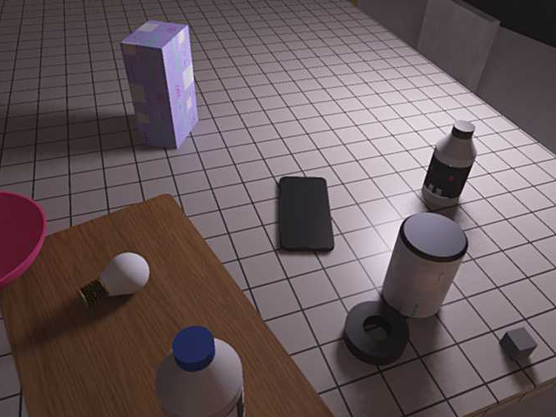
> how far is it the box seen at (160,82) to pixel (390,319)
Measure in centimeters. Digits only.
47.5
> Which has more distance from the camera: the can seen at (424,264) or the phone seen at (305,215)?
phone
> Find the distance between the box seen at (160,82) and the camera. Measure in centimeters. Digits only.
68.2
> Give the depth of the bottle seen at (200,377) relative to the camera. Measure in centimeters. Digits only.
32.8
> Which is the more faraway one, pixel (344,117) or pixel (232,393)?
pixel (344,117)
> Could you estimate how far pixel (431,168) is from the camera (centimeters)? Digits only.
65.8
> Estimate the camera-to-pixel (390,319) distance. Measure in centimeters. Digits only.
50.1
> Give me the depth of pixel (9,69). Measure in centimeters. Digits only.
95.7
